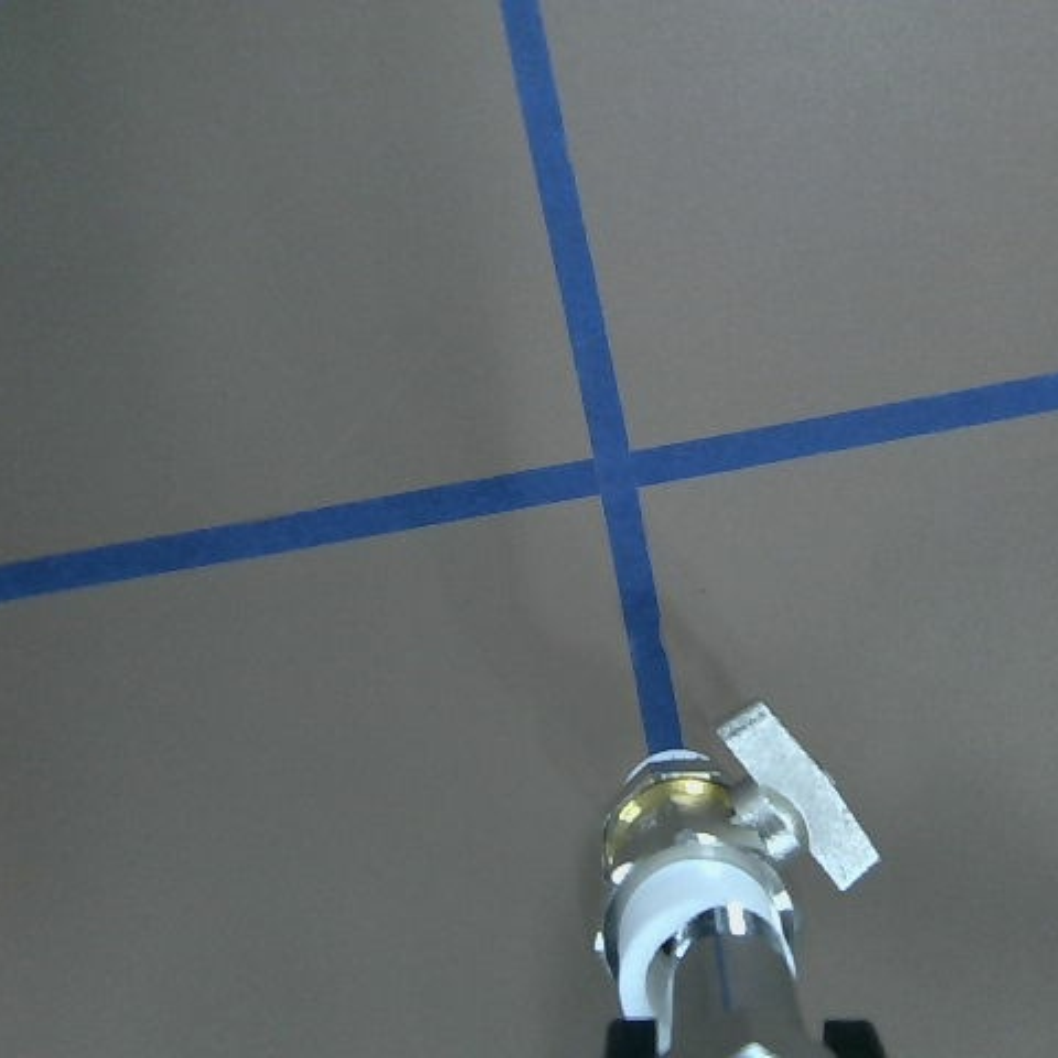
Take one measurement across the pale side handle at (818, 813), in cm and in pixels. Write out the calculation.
Actual span ~ 4.6 cm
Edge pixels: (740, 713), (865, 873)
Apparent span = sqrt((865 - 740)**2 + (873 - 713)**2) = 203 px
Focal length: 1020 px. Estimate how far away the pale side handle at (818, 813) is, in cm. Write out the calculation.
Distance = focal length * actual span / apparent span = 1020 * 4.6 / 203 = 23.1 cm
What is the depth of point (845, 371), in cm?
27.0
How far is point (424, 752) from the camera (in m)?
0.277
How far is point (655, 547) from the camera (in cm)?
27.3
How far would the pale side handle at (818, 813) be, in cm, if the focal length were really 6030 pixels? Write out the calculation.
Distance = focal length * actual span / apparent span = 6030 * 4.6 / 203 = 136.6 cm
